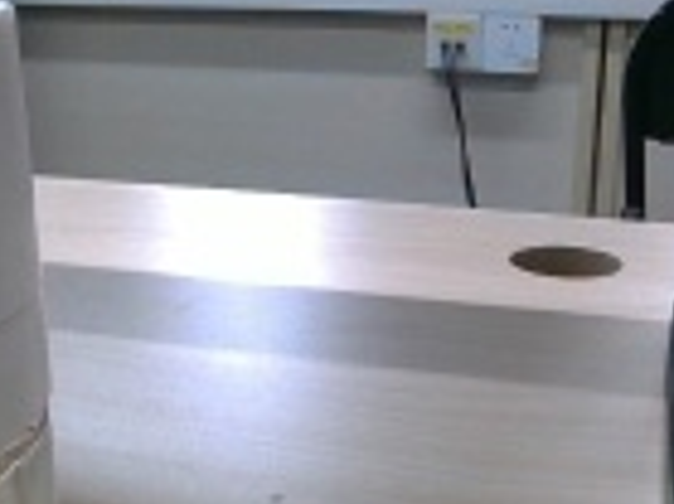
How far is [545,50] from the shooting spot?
62.46 inches

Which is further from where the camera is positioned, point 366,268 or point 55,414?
point 366,268

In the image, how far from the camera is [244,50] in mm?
1712

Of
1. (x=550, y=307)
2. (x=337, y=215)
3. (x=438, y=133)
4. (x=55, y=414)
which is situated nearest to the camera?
(x=55, y=414)

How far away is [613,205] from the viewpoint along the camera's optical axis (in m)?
1.617

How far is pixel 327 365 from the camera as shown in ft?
1.286

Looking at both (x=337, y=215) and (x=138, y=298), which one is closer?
(x=138, y=298)

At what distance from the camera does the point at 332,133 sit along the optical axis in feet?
5.606

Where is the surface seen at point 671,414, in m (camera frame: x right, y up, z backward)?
(0.111, -0.054, -0.349)

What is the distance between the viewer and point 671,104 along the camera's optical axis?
3.151 ft

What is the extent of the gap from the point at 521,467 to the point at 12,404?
0.210m

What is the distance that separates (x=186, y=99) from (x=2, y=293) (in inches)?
65.70

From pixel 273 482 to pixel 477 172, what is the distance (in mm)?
1396

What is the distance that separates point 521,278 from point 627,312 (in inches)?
2.38

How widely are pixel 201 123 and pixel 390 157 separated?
1.074 feet

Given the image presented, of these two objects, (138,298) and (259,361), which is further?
(138,298)

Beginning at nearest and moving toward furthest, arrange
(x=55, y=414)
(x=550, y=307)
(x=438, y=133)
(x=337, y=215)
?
(x=55, y=414) → (x=550, y=307) → (x=337, y=215) → (x=438, y=133)

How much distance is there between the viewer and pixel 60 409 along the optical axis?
35.2 cm

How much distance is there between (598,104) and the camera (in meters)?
1.583

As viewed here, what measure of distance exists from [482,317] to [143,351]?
5.62 inches

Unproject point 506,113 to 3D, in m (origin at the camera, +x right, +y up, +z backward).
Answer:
(0.261, 0.212, -1.629)

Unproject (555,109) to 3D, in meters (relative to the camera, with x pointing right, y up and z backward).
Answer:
(0.331, 0.217, -1.604)

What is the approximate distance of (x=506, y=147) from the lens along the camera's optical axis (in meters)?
1.643
